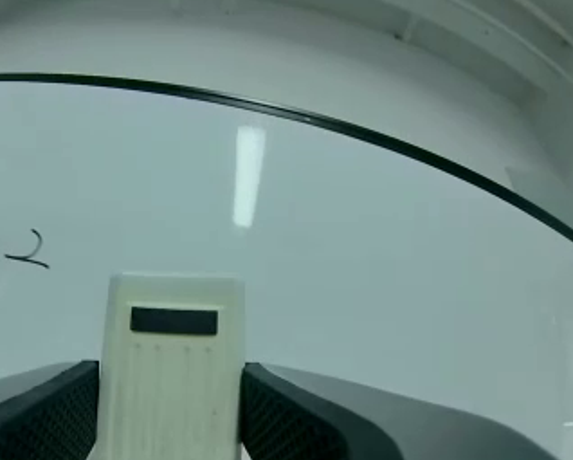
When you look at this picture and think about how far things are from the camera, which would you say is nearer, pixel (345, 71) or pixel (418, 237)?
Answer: pixel (418, 237)
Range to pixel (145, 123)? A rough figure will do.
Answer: 22 centimeters
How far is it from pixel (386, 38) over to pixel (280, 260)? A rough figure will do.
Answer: 198 centimeters
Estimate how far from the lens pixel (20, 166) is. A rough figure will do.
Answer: 16 centimeters
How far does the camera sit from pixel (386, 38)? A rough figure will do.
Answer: 160 centimeters
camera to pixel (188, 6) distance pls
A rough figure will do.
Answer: 124 centimeters
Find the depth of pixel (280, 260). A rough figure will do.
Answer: 18 centimeters
